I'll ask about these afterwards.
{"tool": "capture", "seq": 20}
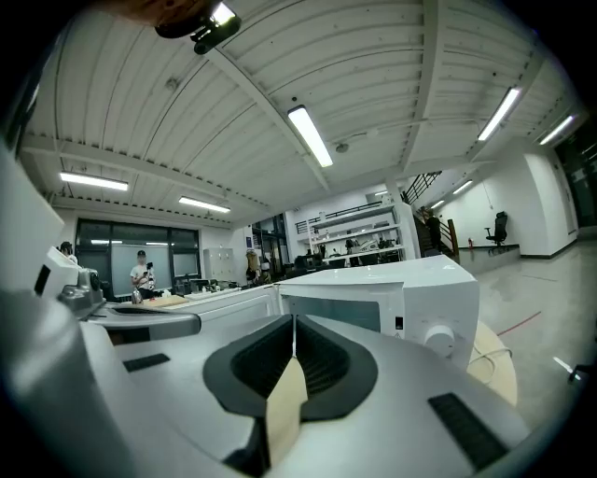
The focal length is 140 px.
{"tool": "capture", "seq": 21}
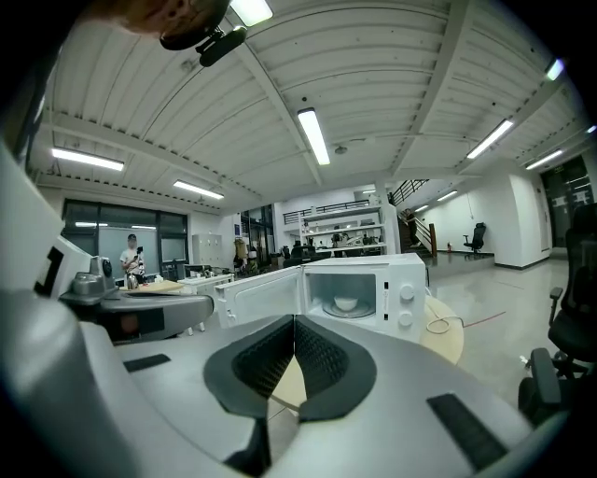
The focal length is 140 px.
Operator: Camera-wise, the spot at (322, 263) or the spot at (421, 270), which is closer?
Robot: The spot at (421, 270)
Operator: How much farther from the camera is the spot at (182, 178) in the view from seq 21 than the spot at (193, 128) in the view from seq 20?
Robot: 1.17 m
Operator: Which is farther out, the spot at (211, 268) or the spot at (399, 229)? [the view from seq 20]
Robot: The spot at (211, 268)
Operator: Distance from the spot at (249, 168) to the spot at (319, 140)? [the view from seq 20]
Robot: 1.43 m
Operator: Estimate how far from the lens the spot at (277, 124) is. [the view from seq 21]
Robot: 1.66 m
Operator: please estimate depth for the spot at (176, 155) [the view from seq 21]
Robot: 1.75 m
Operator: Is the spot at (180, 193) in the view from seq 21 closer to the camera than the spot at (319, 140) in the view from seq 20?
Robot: No
